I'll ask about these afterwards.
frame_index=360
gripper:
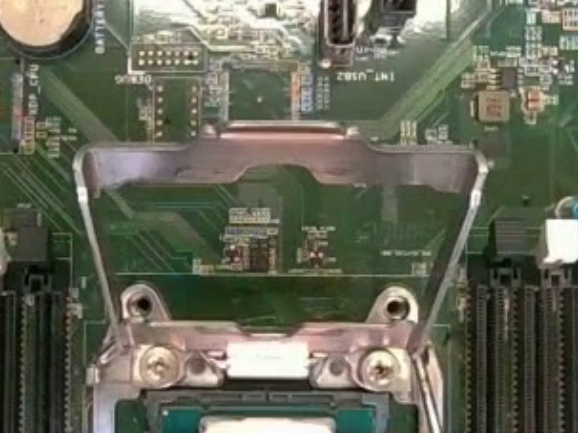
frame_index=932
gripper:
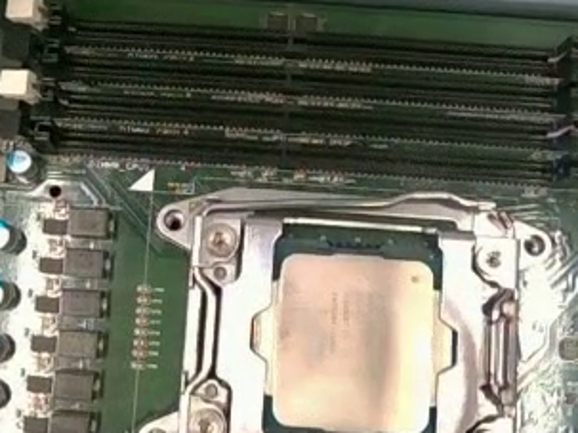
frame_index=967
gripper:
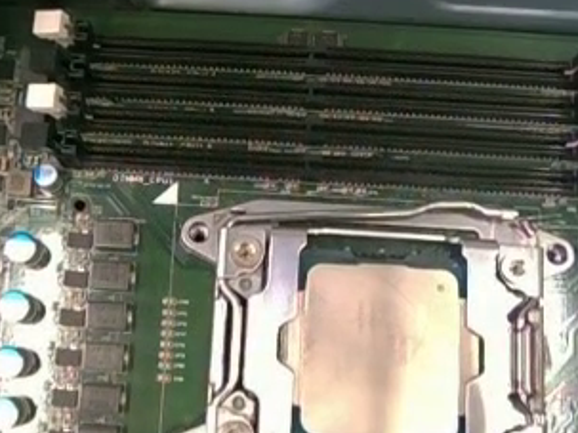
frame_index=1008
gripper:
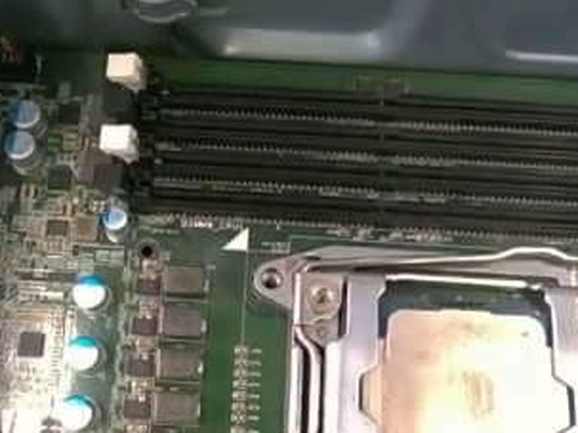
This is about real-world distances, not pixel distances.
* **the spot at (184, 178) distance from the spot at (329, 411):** 7.0 cm
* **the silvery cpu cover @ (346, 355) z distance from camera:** 18.3 cm
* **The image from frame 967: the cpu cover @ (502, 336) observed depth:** 19.2 cm
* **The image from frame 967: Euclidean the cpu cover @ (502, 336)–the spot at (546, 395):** 2.0 cm
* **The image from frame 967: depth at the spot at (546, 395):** 19.7 cm
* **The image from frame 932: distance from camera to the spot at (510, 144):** 20.4 cm
